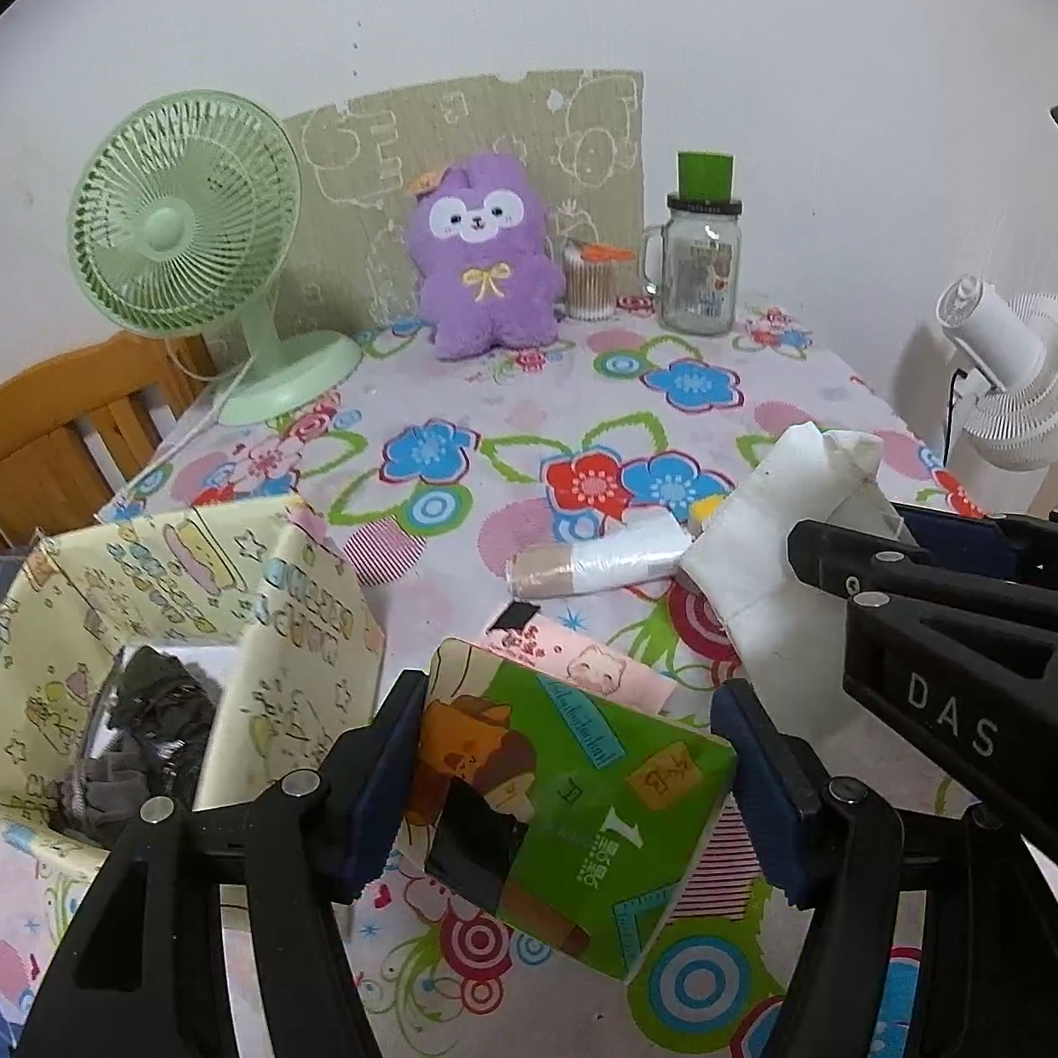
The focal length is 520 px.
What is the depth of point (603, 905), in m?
0.080
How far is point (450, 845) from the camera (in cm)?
8.9
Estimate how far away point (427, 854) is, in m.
0.090
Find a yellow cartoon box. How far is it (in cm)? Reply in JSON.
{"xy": [288, 591], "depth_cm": 15.8}
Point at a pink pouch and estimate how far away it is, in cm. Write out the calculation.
Position in the image: (523, 637)
Opposite edges: (495, 621), (669, 694)
Apparent size = sqrt((669 - 495)^2 + (694 - 621)^2) = 189 px
Physical size: about 8.9 cm
Depth = focal length * physical size / apparent size = 520 * 8.9 / 189 = 24.5 cm
